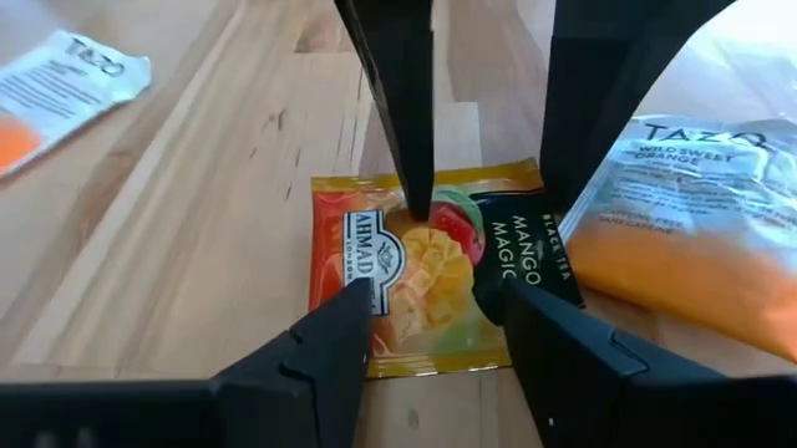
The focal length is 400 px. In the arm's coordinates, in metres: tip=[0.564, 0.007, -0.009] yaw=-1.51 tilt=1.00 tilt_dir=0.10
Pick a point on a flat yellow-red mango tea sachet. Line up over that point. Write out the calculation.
Flat yellow-red mango tea sachet: at (429, 269)
Where the gripper would land: (443, 293)
Gap right in the image ≈ -0.004 m
Gap up in the image ≈ 0.001 m
Image right, in the arm's axes = (cos(yaw), sin(yaw)) = (cos(-1.51), sin(-1.51)) = (0.061, -0.998)
Image up, in the arm's axes = (-sin(yaw), cos(yaw)) = (0.998, 0.061)
Move = gap right × image right + gap up × image up = -0.004 × (0.061, -0.998) + 0.001 × (0.998, 0.061) = (0.001, 0.004) m
Goal = tip + move = (0.564, 0.007) + (0.001, 0.004) = (0.565, 0.011) m
Length of the move = √(0.001² + 0.004²) = 0.004 m
Lined up already (within 0.02 m)? 0.004 < 0.02, so yes
